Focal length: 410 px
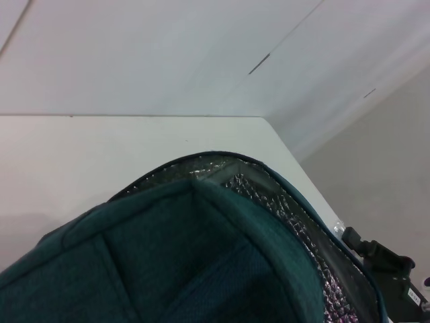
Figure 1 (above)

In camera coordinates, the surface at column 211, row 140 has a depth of 66.2 cm.
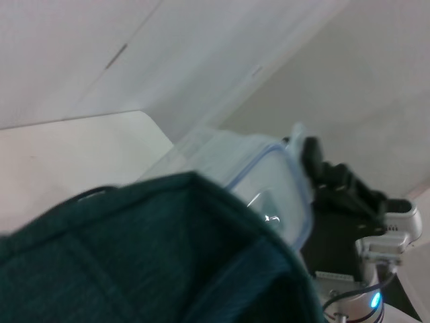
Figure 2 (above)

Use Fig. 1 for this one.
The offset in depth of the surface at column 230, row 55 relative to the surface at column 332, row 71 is -30.5 cm.
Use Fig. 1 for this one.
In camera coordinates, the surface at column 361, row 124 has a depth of 157.5 cm.
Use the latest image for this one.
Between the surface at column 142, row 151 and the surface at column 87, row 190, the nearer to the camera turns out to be the surface at column 87, row 190.
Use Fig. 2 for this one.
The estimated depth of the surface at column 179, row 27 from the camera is 58.0 cm.
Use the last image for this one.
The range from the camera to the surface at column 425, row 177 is 147.4 cm.
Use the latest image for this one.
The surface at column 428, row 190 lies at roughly 148.6 cm from the camera.
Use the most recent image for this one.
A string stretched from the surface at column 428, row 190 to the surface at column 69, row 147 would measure 134.9 cm.
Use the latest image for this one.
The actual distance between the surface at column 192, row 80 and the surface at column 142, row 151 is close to 22.7 cm.
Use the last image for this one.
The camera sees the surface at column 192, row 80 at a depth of 84.8 cm.
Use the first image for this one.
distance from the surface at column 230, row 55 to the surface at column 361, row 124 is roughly 116.8 cm
